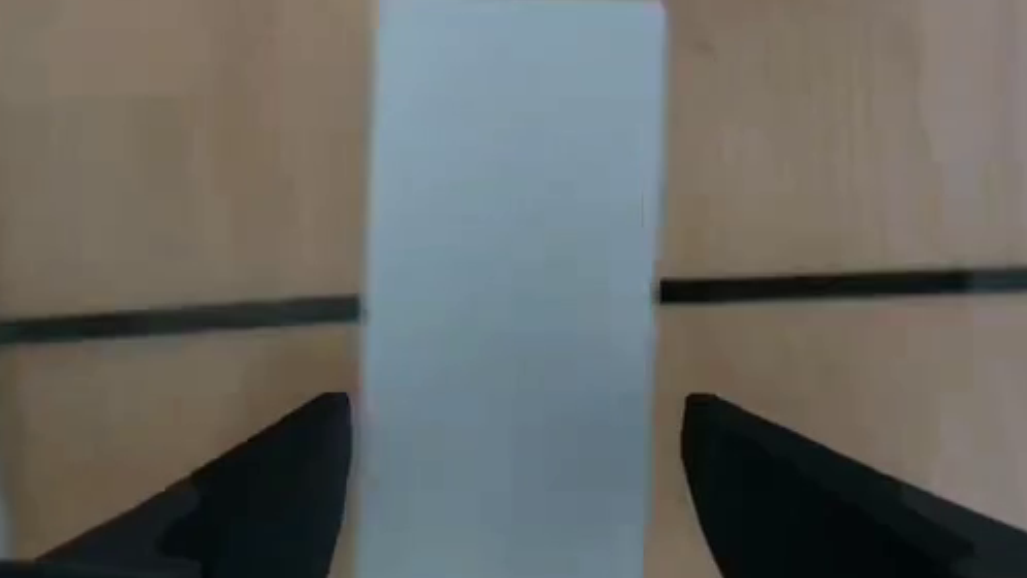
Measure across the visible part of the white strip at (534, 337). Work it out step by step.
Real span ~ 5.6 cm
Edge pixels: (366, 330), (654, 343)
Apparent span = sqrt((654 - 366)**2 + (343 - 330)**2) = 288 px
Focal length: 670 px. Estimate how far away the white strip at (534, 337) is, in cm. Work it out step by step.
Distance from the camera = focal length * real span / apparent span = 670 * 5.6 / 288 = 13.0 cm
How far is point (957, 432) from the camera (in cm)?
12.9
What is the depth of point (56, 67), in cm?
13.6
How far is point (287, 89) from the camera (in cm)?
13.5
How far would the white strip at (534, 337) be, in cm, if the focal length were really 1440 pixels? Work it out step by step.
Distance from the camera = focal length * real span / apparent span = 1440 * 5.6 / 288 = 28.0 cm
